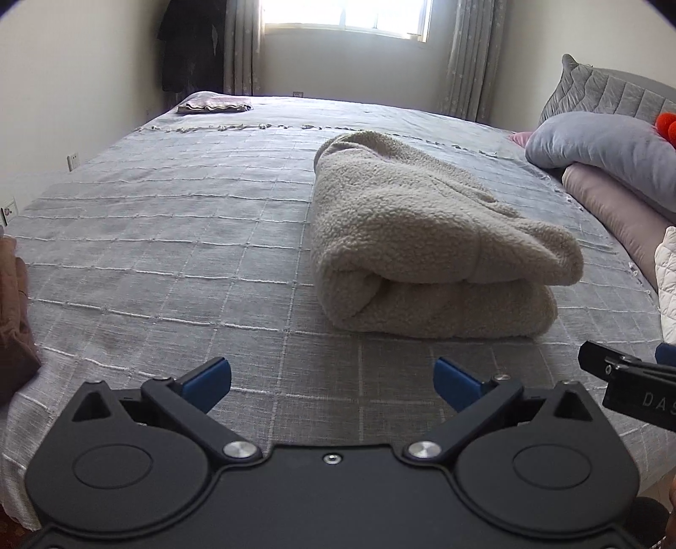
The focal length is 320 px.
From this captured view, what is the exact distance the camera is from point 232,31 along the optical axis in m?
1.676

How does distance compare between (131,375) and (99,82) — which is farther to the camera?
(99,82)

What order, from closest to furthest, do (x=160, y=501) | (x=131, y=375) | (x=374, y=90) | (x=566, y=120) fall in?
(x=160, y=501) → (x=131, y=375) → (x=566, y=120) → (x=374, y=90)

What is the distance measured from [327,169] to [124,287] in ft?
0.936

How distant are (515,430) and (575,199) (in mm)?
1071

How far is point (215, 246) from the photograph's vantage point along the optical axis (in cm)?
39.3

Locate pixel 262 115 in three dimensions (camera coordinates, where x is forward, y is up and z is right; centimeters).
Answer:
(103.3, 63.9, -25.7)

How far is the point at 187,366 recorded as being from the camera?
0.256 meters

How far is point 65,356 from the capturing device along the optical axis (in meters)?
0.233

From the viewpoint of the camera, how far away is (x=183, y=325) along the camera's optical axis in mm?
291

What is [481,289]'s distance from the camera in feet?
0.939

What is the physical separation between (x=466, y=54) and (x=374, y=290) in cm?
259.7

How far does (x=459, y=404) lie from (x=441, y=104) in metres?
2.678

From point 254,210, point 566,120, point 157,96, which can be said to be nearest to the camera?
point 254,210

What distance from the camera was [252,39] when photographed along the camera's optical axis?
176.1cm

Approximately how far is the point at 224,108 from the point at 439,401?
1.254 metres

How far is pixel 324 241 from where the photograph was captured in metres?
0.268

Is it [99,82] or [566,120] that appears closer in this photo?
[566,120]

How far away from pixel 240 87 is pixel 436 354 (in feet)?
8.120

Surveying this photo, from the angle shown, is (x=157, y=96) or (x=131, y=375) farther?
(x=157, y=96)

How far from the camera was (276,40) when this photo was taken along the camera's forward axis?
1887 millimetres

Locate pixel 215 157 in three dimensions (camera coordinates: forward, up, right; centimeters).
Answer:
(65.1, 29.7, -26.8)

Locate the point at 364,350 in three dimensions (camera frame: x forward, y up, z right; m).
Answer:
(0.293, -0.061, 0.031)
